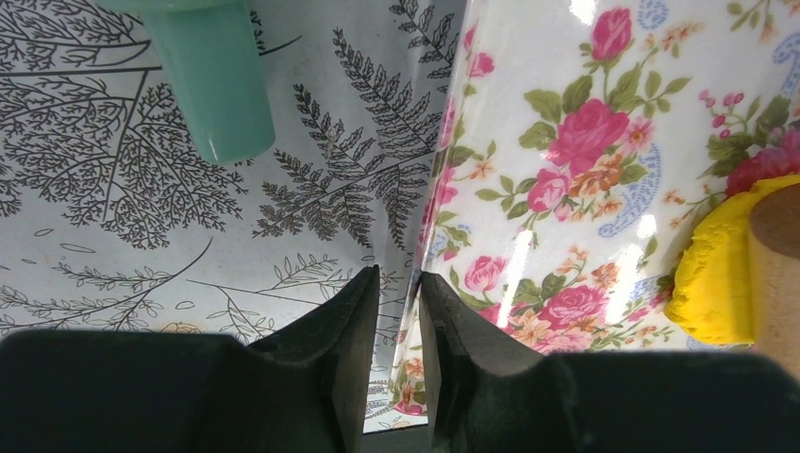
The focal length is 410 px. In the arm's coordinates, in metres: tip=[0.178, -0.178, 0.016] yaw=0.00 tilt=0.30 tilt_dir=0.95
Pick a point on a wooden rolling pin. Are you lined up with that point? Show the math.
Wooden rolling pin: at (774, 238)
Spot straight below the gripper: (392, 265)
Offset right in the picture ≈ 0.128 m
Offset up in the picture ≈ 0.020 m
Picture right, in the arm's axes = (cos(yaw), sin(yaw)) = (cos(0.00), sin(0.00)) = (1.000, 0.000)
Picture up, in the arm's axes = (-sin(yaw), cos(yaw)) = (0.000, 1.000)
Move = offset right × picture right + offset up × picture up = 0.128 × (1.000, 0.000) + 0.020 × (0.000, 1.000) = (0.128, 0.020) m
New position = tip + move = (0.178, -0.178) + (0.128, 0.020) = (0.306, -0.158) m
Length of the move = √(0.128² + 0.020²) = 0.130 m
Lined up (within 0.02 m)? 0.130 ≥ 0.02, so no
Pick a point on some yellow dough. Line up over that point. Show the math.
Yellow dough: at (707, 309)
Spot straight below the gripper: (392, 265)
Offset right in the picture ≈ 0.133 m
Offset up in the picture ≈ -0.026 m
Picture right, in the arm's axes = (cos(yaw), sin(yaw)) = (cos(0.00), sin(0.00)) = (1.000, 0.000)
Picture up, in the arm's axes = (-sin(yaw), cos(yaw)) = (0.000, 1.000)
Move = offset right × picture right + offset up × picture up = 0.133 × (1.000, 0.000) + (-0.026) × (0.000, 1.000) = (0.133, -0.026) m
New position = tip + move = (0.178, -0.178) + (0.133, -0.026) = (0.311, -0.204) m
Length of the move = √(0.133² + (-0.026)²) = 0.136 m
Lined up to begin with (within 0.02 m)? 0.136 ≥ 0.02, so no
